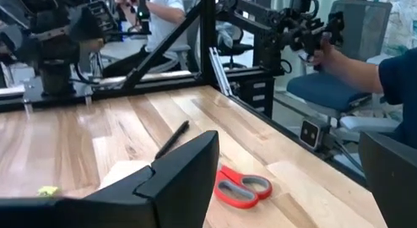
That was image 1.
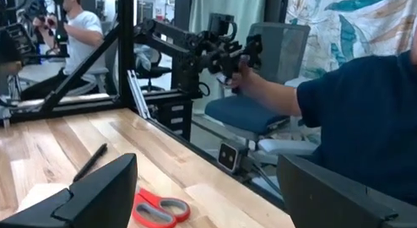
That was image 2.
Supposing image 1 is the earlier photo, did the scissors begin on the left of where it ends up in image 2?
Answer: No.
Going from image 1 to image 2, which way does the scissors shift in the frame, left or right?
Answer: Left.
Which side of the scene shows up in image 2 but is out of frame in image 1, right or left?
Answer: Right.
